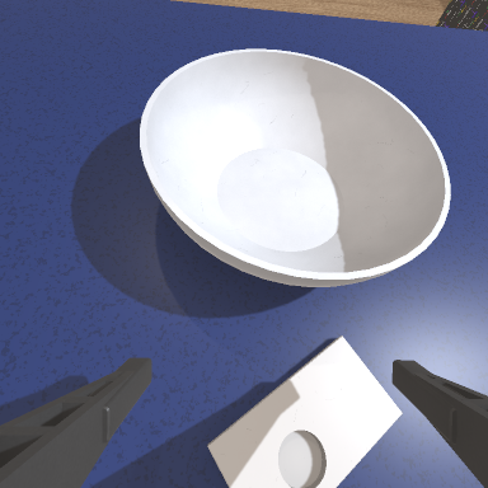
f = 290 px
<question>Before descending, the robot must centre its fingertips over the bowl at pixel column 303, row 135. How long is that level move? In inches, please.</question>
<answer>5.6</answer>
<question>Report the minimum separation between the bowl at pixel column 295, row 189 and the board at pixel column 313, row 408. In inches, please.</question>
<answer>1.5</answer>
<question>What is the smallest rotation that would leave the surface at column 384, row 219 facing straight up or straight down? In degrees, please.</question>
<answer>46</answer>
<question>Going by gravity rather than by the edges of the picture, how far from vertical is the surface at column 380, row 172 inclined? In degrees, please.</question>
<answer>43</answer>
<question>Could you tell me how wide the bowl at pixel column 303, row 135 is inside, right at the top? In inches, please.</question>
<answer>7.6</answer>
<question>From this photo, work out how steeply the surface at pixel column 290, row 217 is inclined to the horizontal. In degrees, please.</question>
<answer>0</answer>
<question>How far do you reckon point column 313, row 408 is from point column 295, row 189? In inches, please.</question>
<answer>6.3</answer>
